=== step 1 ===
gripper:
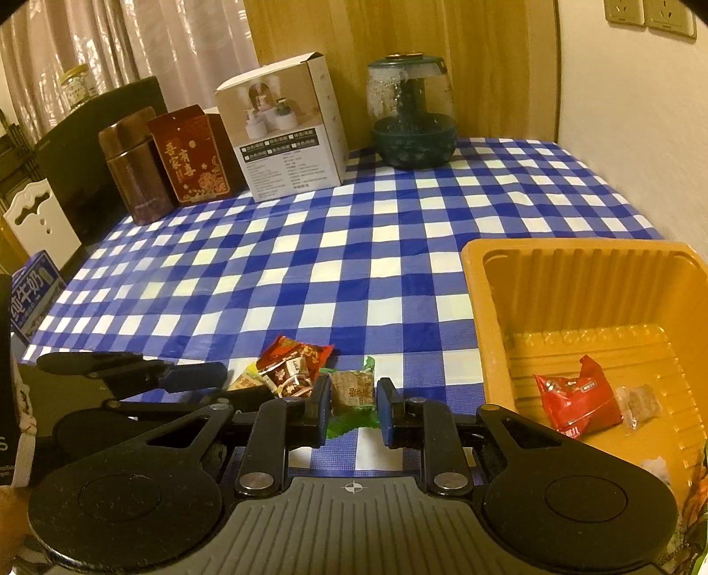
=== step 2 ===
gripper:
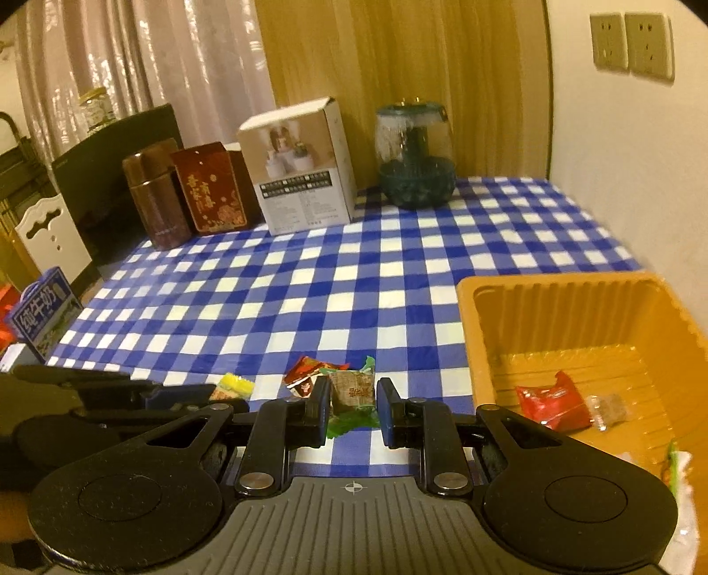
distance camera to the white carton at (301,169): 17 in
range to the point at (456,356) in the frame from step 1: 9 in
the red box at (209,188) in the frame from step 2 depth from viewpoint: 19 in
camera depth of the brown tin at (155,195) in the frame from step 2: 19 in
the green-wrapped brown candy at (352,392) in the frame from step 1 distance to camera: 5 in
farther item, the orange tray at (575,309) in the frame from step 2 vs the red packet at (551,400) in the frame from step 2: The orange tray
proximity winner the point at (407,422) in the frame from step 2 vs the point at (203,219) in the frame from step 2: The point at (407,422) in the frame from step 2
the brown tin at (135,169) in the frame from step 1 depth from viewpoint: 17 in
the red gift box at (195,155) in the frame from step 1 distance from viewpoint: 17 in
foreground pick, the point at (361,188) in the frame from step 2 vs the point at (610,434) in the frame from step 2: The point at (610,434) in the frame from step 2
